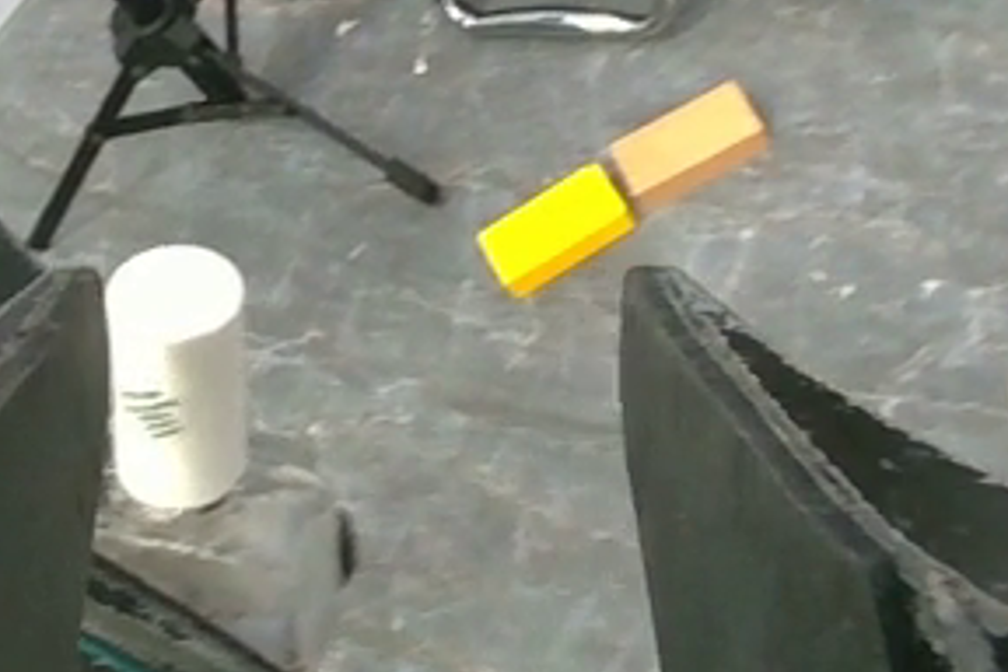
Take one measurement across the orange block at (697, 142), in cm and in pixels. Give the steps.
Physical span ~ 5.2 cm
Opposite edges: (621, 185), (753, 112)
Span in the image = sqrt((753 - 621)**2 + (185 - 112)**2) = 151 px
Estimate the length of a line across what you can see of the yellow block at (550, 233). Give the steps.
Physical span ~ 5.2 cm
Opposite edges: (494, 269), (618, 191)
Span in the image = sqrt((618 - 494)**2 + (269 - 191)**2) = 146 px
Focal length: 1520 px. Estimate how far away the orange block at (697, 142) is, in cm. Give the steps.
Distance = focal length * physical span / span in the image = 1520 * 5.2 / 151 = 52.3 cm
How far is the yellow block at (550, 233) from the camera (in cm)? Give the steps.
Distance = focal length * physical span / span in the image = 1520 * 5.2 / 146 = 54.1 cm
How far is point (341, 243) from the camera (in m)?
0.587
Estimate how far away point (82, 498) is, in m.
0.133
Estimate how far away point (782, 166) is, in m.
0.523
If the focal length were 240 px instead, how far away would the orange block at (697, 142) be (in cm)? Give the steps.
Distance = focal length * physical span / span in the image = 240 * 5.2 / 151 = 8.3 cm
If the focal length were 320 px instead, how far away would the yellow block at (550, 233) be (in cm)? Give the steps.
Distance = focal length * physical span / span in the image = 320 * 5.2 / 146 = 11.4 cm
